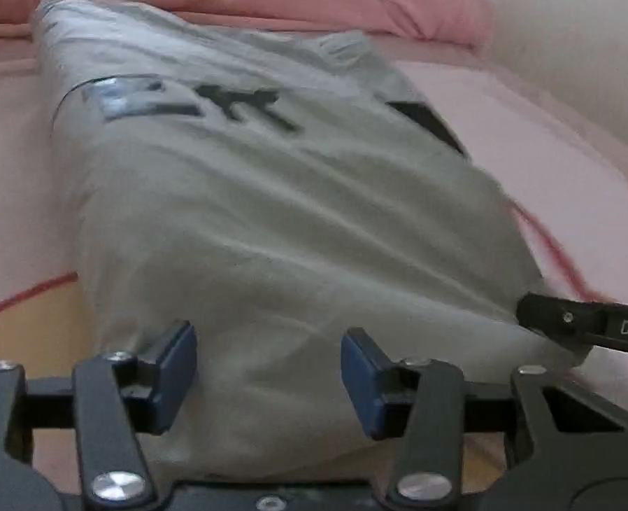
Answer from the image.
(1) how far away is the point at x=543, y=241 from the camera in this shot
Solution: Close to 0.376 m.
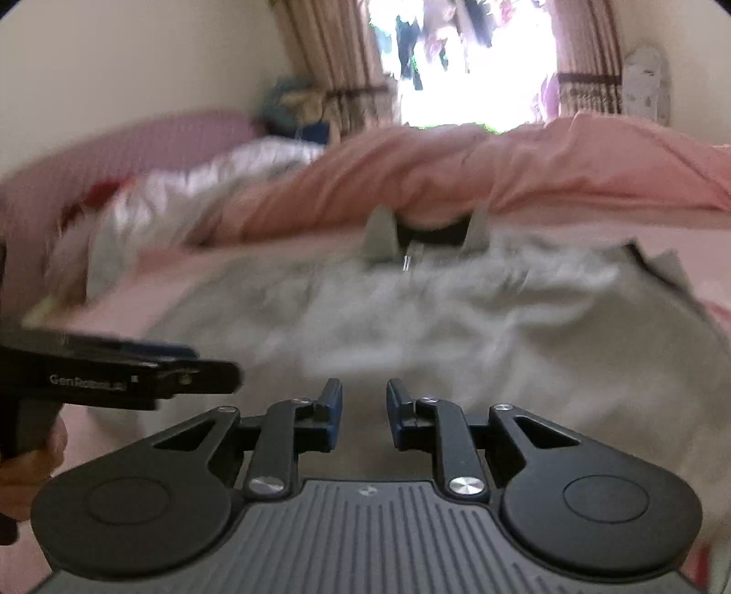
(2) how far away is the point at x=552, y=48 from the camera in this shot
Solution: Close to 1.501 m.
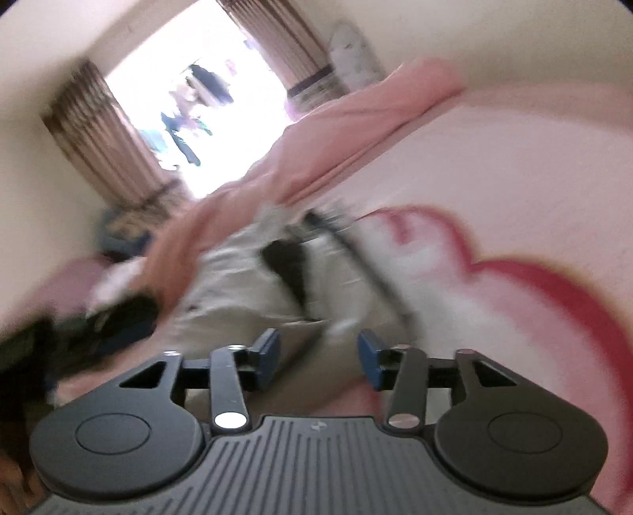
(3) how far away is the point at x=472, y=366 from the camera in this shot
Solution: Close to 0.075 m.
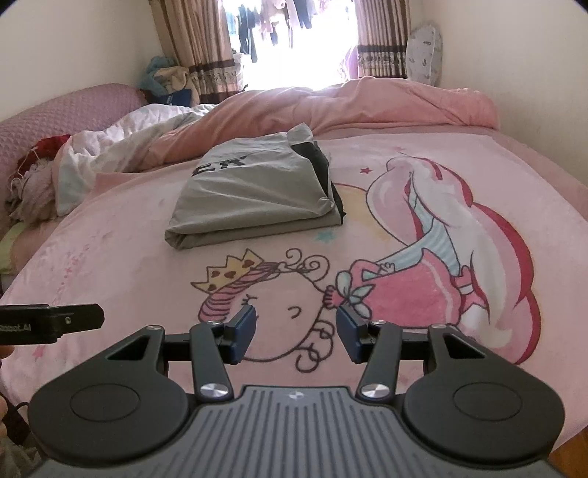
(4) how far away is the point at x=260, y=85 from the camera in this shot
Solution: Close to 2.578 m.
